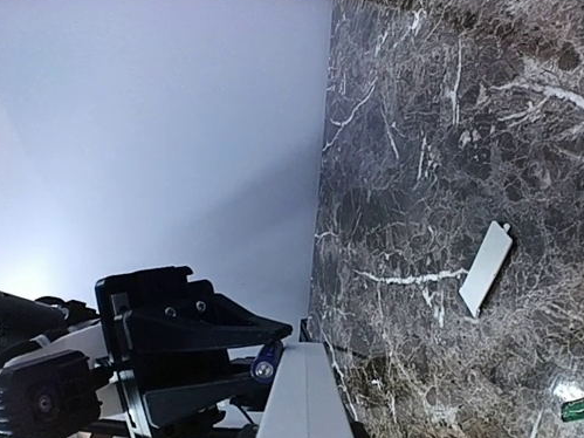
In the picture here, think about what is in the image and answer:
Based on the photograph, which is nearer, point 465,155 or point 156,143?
point 465,155

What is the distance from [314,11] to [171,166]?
1.427ft

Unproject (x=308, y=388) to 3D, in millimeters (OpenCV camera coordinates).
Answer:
(4, 47, 105)

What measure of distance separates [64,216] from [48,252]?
8.9 cm

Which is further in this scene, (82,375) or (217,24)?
(217,24)

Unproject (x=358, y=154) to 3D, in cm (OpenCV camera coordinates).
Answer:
(8.8, -8.7, 52.5)

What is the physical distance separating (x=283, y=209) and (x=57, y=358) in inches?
25.96

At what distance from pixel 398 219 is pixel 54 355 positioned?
32.3cm

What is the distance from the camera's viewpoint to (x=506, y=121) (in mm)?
223

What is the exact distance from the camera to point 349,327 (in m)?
0.514

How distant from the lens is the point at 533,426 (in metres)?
0.170

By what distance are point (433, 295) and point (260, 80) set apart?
0.597 metres

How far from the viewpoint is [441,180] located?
30.4 cm

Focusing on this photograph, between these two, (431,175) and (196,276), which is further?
(196,276)

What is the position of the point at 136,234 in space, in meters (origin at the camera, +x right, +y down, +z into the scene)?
(-0.313, 0.030, 0.765)

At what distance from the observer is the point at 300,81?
773 mm

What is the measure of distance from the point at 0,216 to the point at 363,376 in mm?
799

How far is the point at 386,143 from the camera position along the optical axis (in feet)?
1.408

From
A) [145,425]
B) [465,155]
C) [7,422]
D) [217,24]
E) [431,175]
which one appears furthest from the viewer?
[217,24]

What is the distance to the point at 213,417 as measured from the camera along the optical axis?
217 mm

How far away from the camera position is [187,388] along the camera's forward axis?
0.559 ft

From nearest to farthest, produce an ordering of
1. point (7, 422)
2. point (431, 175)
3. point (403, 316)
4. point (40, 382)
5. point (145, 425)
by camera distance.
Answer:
point (7, 422)
point (40, 382)
point (145, 425)
point (431, 175)
point (403, 316)

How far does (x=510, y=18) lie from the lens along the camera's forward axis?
0.212m
